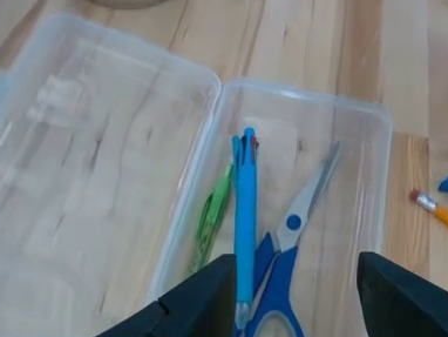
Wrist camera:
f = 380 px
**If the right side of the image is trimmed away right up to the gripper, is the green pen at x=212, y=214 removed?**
no

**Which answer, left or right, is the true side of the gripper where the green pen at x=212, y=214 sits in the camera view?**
left

